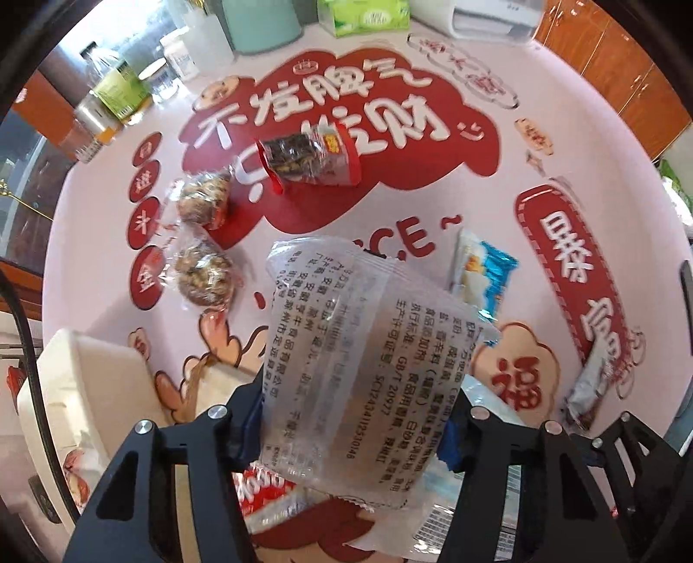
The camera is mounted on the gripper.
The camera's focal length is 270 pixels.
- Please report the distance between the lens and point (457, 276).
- 16.7 cm.
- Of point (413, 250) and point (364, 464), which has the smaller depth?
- Point (364, 464).
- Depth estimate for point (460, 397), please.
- 8.6 cm.
